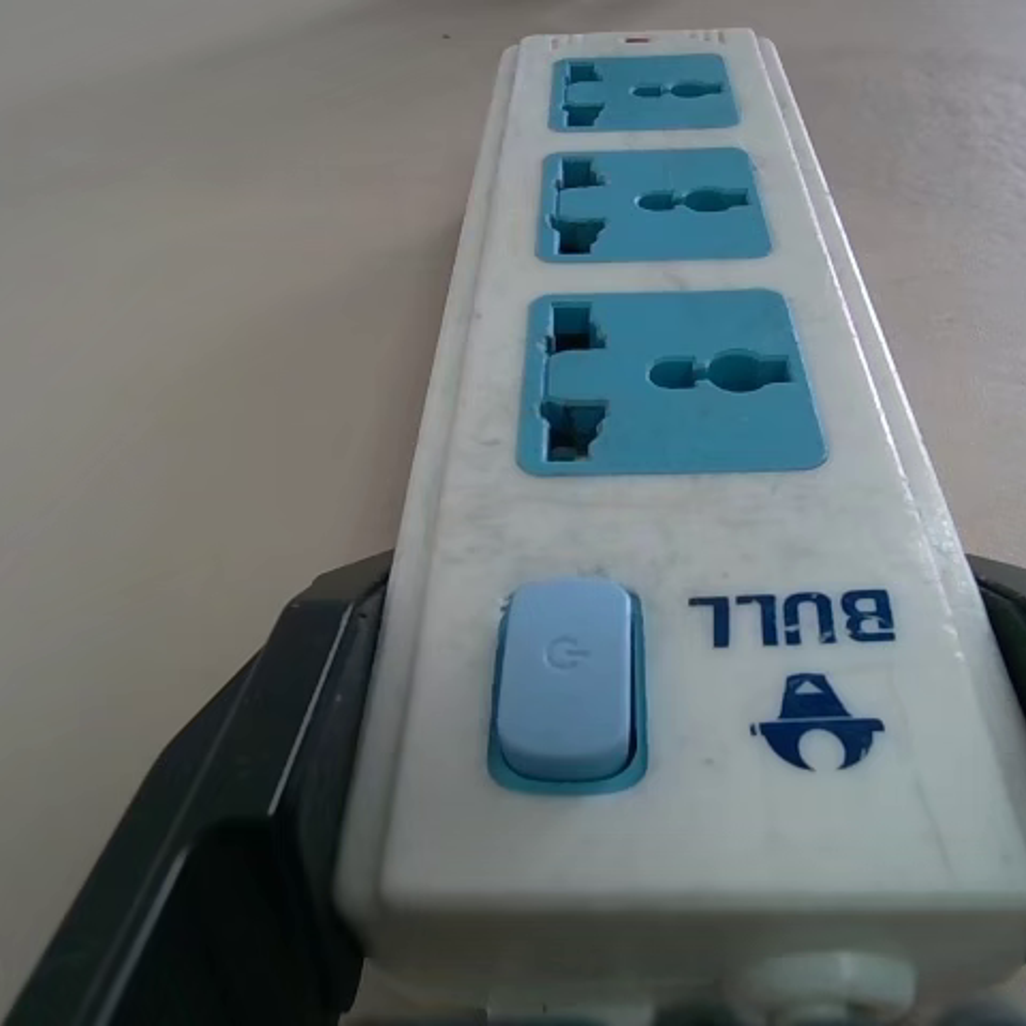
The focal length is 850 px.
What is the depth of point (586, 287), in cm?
10.9
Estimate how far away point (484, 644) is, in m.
0.074
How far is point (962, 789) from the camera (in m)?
0.064
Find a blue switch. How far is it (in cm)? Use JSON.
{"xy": [569, 687], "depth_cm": 6.8}
